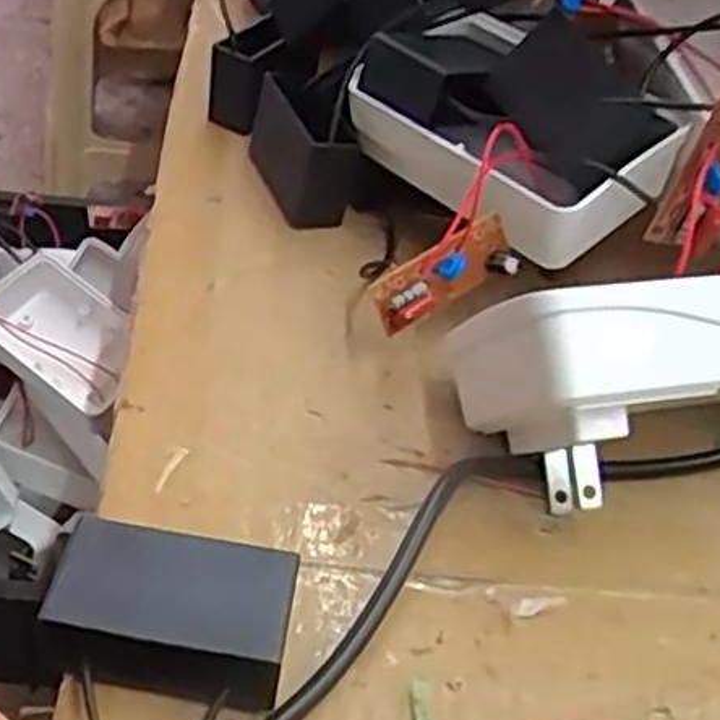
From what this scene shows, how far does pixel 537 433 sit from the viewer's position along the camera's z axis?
0.814 feet

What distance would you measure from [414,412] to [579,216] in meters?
0.07

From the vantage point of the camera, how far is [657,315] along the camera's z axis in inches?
8.99

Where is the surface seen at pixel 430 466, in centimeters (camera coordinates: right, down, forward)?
(1.8, 2.7, 25.4)

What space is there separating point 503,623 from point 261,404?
0.08 m

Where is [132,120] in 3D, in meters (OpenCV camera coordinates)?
(-0.453, -0.471, 1.981)

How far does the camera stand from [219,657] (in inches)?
7.15

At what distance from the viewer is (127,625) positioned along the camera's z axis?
18.2cm

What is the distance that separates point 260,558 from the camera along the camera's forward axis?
0.20 m

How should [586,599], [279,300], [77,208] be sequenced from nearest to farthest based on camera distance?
1. [586,599]
2. [279,300]
3. [77,208]

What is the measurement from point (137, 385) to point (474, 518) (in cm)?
9.3

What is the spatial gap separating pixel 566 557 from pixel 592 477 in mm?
20

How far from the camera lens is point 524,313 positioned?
0.730 ft

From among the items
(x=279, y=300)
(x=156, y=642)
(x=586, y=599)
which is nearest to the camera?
(x=156, y=642)

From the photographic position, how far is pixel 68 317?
20.17 inches

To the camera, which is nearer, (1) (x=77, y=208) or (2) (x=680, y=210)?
(2) (x=680, y=210)

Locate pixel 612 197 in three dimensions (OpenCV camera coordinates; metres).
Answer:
(0.067, -0.043, 0.280)

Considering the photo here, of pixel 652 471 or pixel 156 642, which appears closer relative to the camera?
pixel 156 642

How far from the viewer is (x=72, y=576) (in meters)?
0.19

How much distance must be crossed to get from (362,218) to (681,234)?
0.334 ft

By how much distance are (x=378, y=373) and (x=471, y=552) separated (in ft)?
0.21

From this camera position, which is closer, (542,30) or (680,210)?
(680,210)

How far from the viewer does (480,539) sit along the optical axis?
23.7cm
